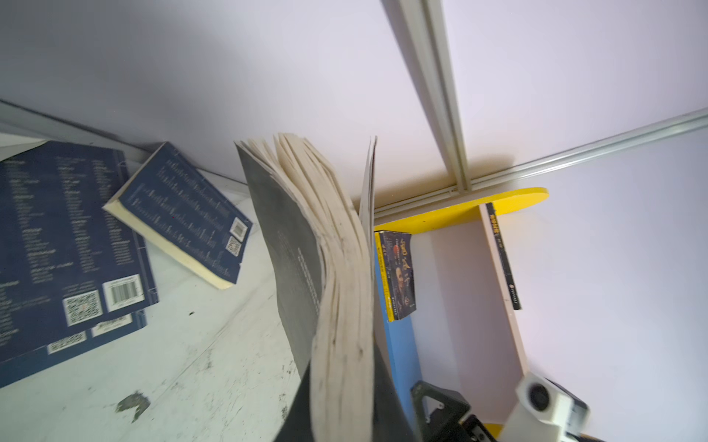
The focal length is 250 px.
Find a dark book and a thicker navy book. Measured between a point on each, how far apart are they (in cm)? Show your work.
Dark book: at (168, 203), depth: about 33.3 cm
Thicker navy book: at (92, 336), depth: about 25.4 cm
Difference across the image: about 13.4 cm
Depth difference = 33.3 - 25.4 = 7.9 cm
Distance = sqrt(difference across the image^2 + depth difference^2) = sqrt(13.4^2 + 7.9^2) = 15.6 cm
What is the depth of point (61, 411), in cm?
23.3
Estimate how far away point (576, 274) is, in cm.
60.5
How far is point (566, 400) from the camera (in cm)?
23.1
